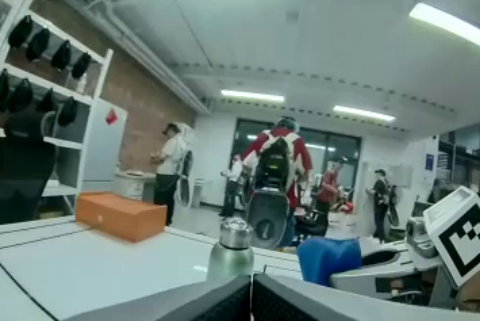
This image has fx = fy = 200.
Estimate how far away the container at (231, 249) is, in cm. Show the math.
Physical size ≈ 6.3 cm
Edge pixels: (212, 249), (252, 249)
Apparent size = 252 - 212 = 40 px
Depth = focal length * physical size / apparent size = 200 * 6.3 / 40 = 31.5 cm
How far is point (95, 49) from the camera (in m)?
2.061
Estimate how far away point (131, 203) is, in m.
0.592
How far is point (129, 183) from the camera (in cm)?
252.7
